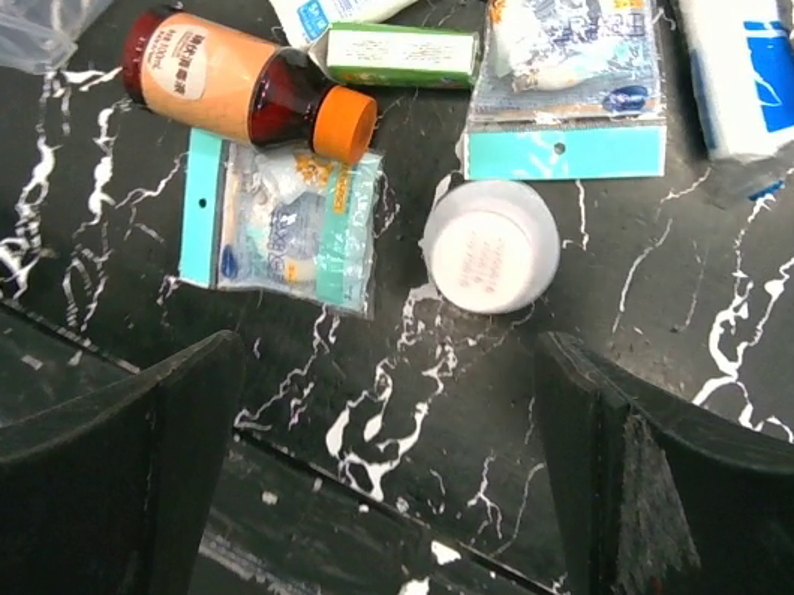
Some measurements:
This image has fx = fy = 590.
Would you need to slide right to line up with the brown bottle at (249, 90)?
nope
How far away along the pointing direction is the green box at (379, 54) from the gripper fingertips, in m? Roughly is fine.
0.13 m
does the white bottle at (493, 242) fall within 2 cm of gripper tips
nope
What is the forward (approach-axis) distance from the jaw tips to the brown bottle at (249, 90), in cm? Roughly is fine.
12 cm
